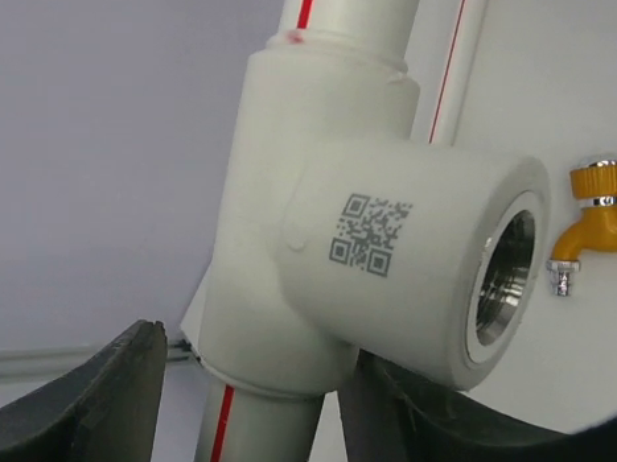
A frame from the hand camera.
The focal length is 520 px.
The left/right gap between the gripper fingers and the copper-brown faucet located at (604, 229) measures 25.5 cm to the right.
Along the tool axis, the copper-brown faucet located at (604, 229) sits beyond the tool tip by 17.7 cm.
